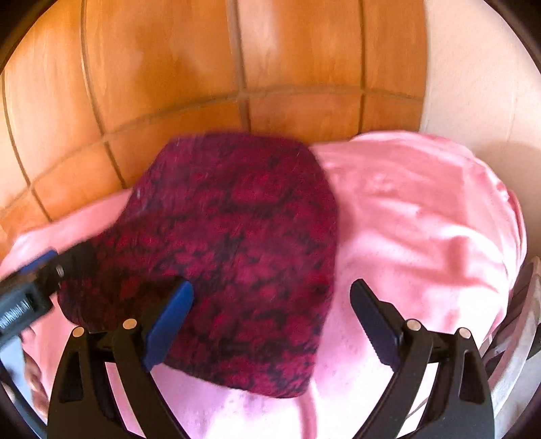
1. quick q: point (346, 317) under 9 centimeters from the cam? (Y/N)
N
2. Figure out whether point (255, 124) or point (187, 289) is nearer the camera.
Point (187, 289).
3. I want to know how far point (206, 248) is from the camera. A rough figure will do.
Estimated at 11 centimeters.
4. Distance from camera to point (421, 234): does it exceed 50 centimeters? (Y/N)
N
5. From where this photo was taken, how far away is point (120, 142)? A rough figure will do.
About 42 centimeters from the camera.
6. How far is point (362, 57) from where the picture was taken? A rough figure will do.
Its depth is about 42 centimeters.
